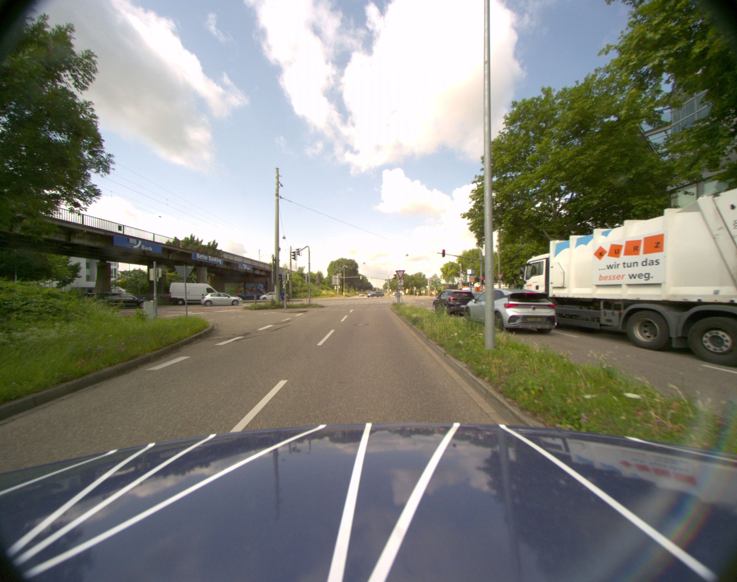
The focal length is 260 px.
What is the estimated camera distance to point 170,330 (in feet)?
30.0

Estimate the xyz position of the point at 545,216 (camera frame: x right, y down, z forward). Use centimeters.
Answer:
(1328, -558, 1954)

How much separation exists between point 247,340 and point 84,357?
13.6 feet

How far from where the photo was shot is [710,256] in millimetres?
5258

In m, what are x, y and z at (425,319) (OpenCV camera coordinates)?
(2.46, 1.25, 11.20)

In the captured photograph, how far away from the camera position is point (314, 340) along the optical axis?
29.3 feet

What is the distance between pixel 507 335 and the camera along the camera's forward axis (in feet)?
18.4

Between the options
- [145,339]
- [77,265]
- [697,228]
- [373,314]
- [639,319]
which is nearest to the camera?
[697,228]

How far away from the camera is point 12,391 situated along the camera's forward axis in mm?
3960

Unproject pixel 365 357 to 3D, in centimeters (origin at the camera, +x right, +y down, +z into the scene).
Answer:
(-8, 168, 658)

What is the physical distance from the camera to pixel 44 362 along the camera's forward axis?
15.9ft

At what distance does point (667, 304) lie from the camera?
20.0 feet

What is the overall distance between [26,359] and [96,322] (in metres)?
5.66

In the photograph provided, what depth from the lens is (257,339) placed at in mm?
9457

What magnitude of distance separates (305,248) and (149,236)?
591 inches

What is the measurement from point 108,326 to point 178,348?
4.78 meters

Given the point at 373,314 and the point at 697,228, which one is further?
the point at 373,314

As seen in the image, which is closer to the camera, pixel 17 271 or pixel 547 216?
pixel 547 216

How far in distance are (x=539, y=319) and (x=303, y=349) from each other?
21.5 feet

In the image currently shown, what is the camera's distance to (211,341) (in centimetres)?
930

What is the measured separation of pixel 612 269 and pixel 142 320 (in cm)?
1787

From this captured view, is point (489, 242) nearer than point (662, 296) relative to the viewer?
No

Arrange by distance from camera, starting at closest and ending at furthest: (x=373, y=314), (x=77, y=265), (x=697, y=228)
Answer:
(x=697, y=228), (x=373, y=314), (x=77, y=265)
